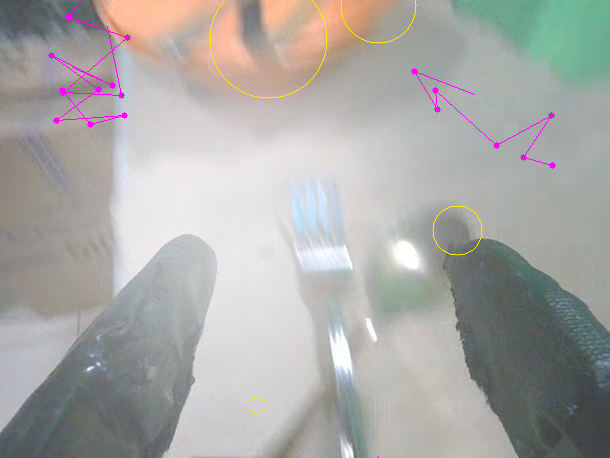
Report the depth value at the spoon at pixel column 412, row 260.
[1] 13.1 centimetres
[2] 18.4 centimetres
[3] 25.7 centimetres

2

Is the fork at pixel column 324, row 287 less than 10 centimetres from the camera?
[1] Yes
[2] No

2

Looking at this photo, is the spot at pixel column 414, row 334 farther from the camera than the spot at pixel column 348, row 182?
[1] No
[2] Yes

1

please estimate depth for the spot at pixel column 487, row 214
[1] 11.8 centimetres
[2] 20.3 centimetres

2

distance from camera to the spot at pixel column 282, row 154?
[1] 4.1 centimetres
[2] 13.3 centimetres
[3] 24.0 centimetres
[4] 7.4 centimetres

3

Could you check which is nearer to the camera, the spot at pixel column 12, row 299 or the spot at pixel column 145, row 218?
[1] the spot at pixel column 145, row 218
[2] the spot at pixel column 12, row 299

1

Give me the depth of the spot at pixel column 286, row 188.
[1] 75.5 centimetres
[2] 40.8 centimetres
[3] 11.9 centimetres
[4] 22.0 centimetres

4

